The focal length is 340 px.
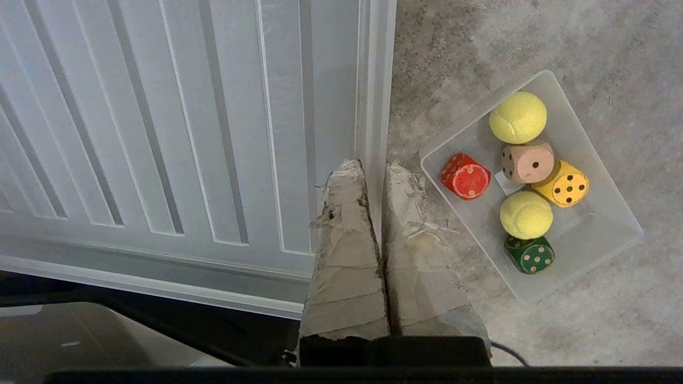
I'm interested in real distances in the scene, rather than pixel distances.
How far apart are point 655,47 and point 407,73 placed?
0.316 metres

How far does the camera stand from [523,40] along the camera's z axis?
17.16 inches

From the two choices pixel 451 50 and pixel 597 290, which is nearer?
pixel 451 50

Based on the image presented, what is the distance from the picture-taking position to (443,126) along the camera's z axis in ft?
1.546

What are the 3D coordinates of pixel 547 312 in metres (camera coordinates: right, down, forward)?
(0.335, 0.195, 0.563)

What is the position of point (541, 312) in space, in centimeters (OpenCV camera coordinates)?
(32.6, 19.5, 56.3)

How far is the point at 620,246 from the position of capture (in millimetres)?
442

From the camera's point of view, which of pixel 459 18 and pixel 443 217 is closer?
pixel 459 18

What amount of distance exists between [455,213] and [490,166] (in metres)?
0.082

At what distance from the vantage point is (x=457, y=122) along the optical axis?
455mm

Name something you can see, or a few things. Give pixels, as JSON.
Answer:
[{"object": "clear box", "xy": [597, 224]}, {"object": "ribbed clear lid", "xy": [176, 122]}]

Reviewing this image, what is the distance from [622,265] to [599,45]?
337 millimetres

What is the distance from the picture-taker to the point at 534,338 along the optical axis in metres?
0.579

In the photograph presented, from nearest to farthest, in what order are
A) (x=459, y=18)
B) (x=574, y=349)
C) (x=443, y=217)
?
(x=459, y=18), (x=443, y=217), (x=574, y=349)

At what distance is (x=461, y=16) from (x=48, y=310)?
52.1 cm

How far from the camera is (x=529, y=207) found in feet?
1.472

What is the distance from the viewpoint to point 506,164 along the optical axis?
18.11 inches

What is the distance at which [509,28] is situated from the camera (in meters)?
0.432
